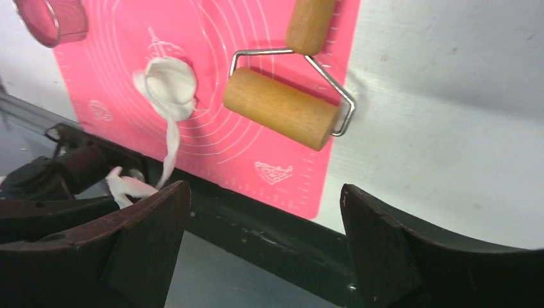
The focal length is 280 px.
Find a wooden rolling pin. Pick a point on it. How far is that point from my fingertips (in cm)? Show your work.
Where the fingertips would meet: pixel (264, 187), depth ~ 14.9 cm
Wooden rolling pin: pixel (263, 99), depth ~ 22.6 cm
Forward = object depth - fingertip depth = 22.6 - 14.9 = 7.7 cm
Right of the fingertips ~ -0.2 cm
Down from the fingertips ~ -6.2 cm
Total distance = sqrt(forward**2 + right**2 + down**2) = sqrt(7.7**2 + (-0.2)**2 + (-6.2)**2) = 9.9 cm
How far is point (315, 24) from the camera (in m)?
0.190
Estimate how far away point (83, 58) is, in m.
0.362
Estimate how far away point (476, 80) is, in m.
0.187
